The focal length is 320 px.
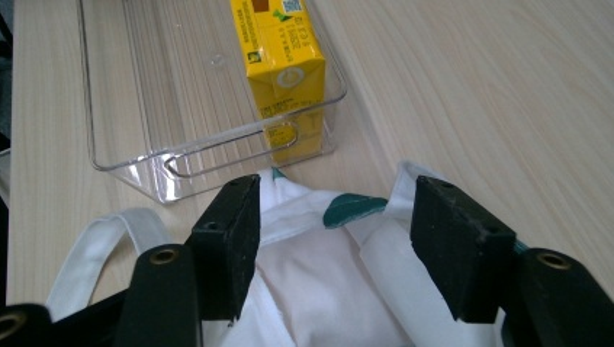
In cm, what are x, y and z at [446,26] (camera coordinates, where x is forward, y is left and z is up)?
(31.3, -13.9, 14.6)

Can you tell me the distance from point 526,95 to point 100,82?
390 mm

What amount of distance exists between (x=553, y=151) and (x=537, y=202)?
0.165ft

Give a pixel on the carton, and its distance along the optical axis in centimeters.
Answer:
(283, 66), 15.6 centimeters

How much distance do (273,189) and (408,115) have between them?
0.14 m

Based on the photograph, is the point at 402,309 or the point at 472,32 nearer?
the point at 402,309

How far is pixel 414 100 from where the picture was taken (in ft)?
0.92

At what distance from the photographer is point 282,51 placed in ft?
0.52

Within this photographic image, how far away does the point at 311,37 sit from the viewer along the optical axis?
0.16m

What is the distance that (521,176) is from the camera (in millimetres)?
254

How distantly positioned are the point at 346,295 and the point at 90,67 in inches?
12.18

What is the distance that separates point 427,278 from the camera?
185 mm

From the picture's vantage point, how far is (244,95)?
28.5 cm

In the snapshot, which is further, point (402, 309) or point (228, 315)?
point (402, 309)

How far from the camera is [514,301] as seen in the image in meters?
0.06

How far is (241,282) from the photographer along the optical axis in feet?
0.25

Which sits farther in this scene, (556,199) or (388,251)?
(556,199)

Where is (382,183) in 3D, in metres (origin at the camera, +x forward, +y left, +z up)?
(0.253, -0.060, -0.008)
